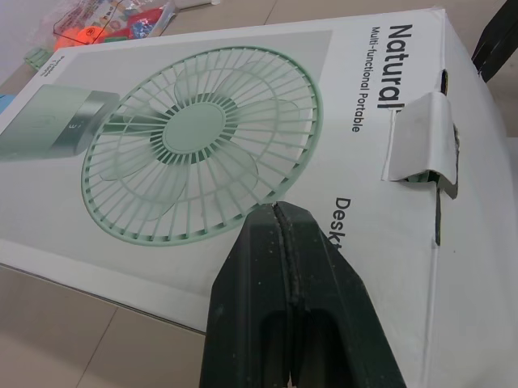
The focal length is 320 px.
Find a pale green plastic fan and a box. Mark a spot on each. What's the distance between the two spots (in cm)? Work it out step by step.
Pale green plastic fan: at (211, 139), depth ≈ 13.1 cm
Box: at (405, 181), depth ≈ 9.9 cm
Offset across the image ≈ 6.8 cm
Depth offset = 13.1 - 9.9 = 3.2 cm
Distance = sqrt(offset across the image^2 + depth offset^2) = sqrt(6.8^2 + 3.2^2) = 7.5 cm
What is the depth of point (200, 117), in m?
0.140
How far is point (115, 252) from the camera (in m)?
0.115
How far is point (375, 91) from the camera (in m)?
0.123
